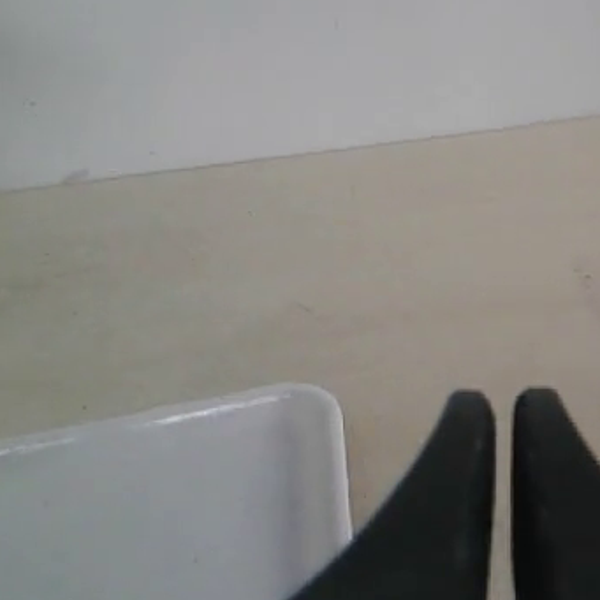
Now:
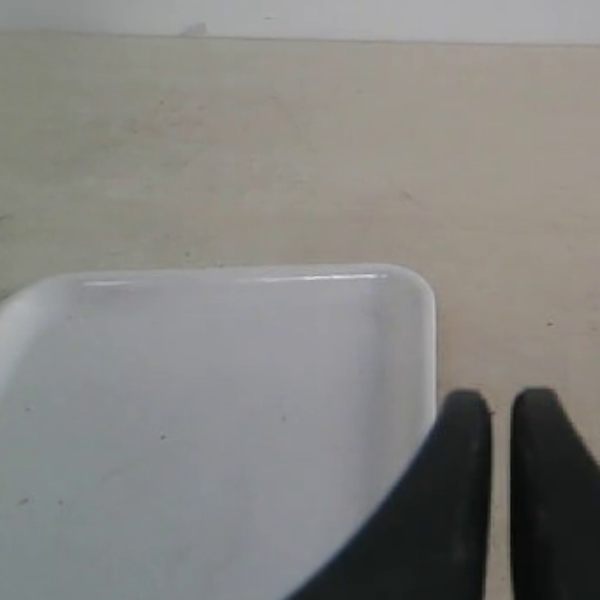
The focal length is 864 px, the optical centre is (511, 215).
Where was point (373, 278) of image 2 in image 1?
[277, 400]
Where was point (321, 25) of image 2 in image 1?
[205, 152]
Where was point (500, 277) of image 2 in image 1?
[406, 376]
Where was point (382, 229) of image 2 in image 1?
[283, 348]
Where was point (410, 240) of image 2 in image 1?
[313, 354]
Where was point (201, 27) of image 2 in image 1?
[83, 172]
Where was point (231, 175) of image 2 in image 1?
[124, 318]
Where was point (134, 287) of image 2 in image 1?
[28, 452]
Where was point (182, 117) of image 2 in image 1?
[69, 266]
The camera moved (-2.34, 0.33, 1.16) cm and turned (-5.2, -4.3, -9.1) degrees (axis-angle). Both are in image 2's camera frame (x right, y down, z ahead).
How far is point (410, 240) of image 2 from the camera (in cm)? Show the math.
Same point in image 1: (313, 354)
Lens distortion: small
Corrected for the turn = (313, 354) rotated by (5.2, 4.3, 9.1) degrees = (369, 246)
Parallax in x = 369 - 410 = -41 px
Pixels from centre = 369 - 511 = -142 px
Depth = (focal length * move right - pixels from centre * move ahead) / parallax = (864 * (-2.34) - (-142) * 1.16) / (-41) = (-2021.76 - (-164.72)) / (-41) = -1857.04 / (-41) = 45.3 cm
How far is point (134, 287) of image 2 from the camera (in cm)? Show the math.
Same point in image 1: (28, 452)
Lens distortion: too large to triangulate
Depth by eye ~ 41.5 cm
